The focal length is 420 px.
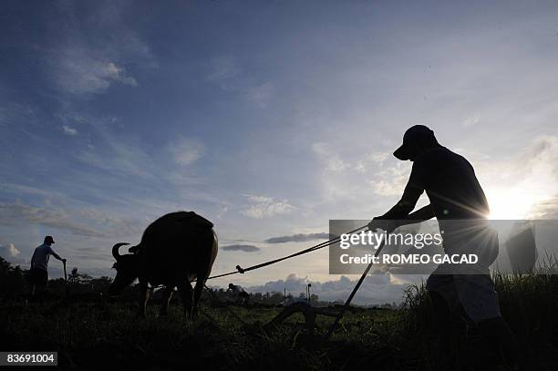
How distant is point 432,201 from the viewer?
4.12 metres

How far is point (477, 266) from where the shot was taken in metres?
3.80

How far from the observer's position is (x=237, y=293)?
19984mm

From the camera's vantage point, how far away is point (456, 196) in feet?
13.0

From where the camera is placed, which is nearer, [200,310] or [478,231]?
[478,231]

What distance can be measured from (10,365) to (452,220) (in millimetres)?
4326

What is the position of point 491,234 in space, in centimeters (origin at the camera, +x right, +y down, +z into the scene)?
(205, 47, 401)

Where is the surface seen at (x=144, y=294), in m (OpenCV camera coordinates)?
(-2.60, 2.12, 8.04)

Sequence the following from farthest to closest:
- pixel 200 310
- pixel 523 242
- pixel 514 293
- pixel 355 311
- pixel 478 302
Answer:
pixel 355 311 → pixel 523 242 → pixel 200 310 → pixel 514 293 → pixel 478 302

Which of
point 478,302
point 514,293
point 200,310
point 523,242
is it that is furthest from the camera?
point 523,242

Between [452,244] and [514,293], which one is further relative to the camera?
[514,293]

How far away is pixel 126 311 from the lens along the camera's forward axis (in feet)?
28.7

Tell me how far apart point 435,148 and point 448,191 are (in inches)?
20.4

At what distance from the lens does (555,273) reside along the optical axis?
6691 mm

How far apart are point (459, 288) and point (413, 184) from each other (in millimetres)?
1059

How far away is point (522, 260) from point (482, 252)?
5064mm

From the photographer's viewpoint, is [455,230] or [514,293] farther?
[514,293]

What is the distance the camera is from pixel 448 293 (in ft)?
13.8

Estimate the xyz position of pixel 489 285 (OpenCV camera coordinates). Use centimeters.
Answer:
(188, 90, 372)

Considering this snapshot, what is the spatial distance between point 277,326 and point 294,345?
0.71 metres

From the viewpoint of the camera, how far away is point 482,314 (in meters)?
3.57

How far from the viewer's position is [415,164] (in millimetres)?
4188

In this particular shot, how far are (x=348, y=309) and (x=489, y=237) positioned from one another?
1165cm
